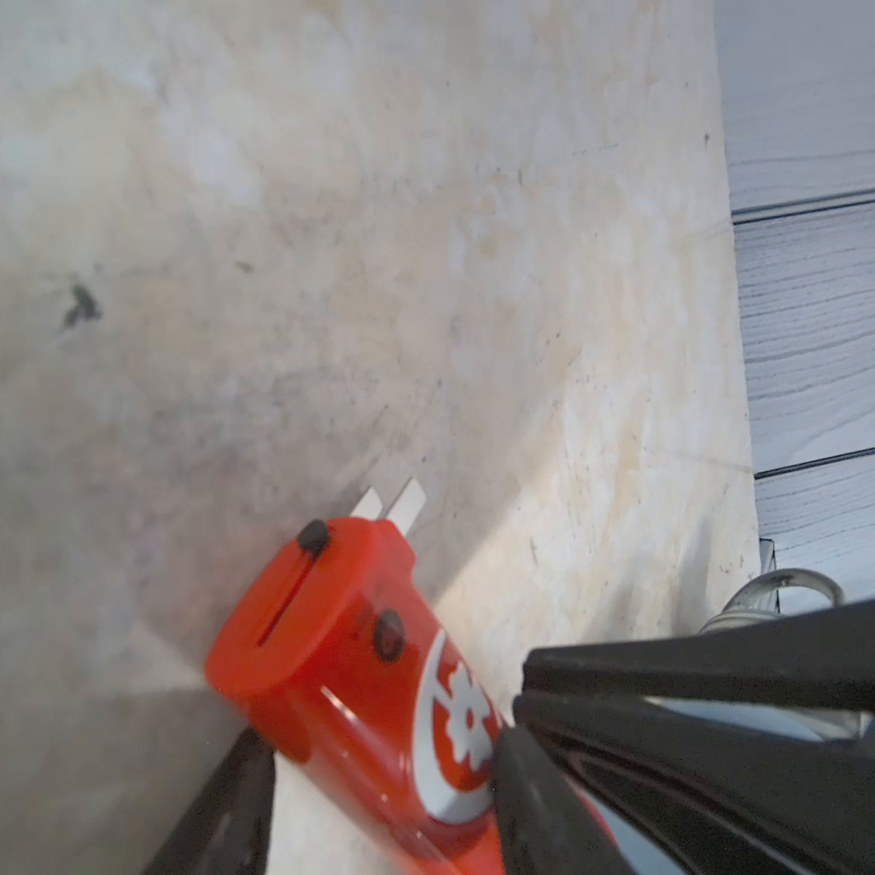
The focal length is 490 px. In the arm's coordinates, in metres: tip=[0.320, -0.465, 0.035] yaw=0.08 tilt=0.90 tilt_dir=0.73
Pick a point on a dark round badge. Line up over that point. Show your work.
Dark round badge: at (389, 636)
Where the gripper would land: (371, 741)
Offset right in the picture ≈ -0.012 m (measured parallel to the ground, though from here the point appears right of the landing spot)
Offset up in the picture ≈ 0.026 m
Picture right, in the arm's axes = (cos(yaw), sin(yaw)) = (cos(0.08), sin(0.08)) = (0.997, 0.080)
Picture up, in the arm's axes = (-sin(yaw), cos(yaw)) = (-0.080, 0.997)
Move = offset right × picture right + offset up × picture up = -0.012 × (0.997, 0.080) + 0.026 × (-0.080, 0.997) = (-0.014, 0.025) m
Target = tip + move = (0.320, -0.465) + (-0.014, 0.025) = (0.306, -0.440) m
Length of the move = √((-0.014)² + 0.025²) = 0.029 m
Lined up before moving (within 0.02 m)? 0.029 ≥ 0.02, so no
